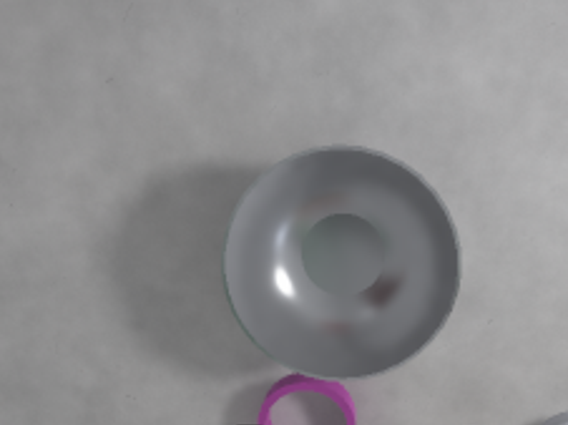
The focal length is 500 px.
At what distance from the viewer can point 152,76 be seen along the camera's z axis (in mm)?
440

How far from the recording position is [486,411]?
0.422 m

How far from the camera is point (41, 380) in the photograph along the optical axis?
48.6 cm

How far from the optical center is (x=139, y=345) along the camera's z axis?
0.467 m

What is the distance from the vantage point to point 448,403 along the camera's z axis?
0.427 metres

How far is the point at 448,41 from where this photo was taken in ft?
1.319

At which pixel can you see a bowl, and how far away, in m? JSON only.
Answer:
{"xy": [340, 262], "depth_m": 0.427}
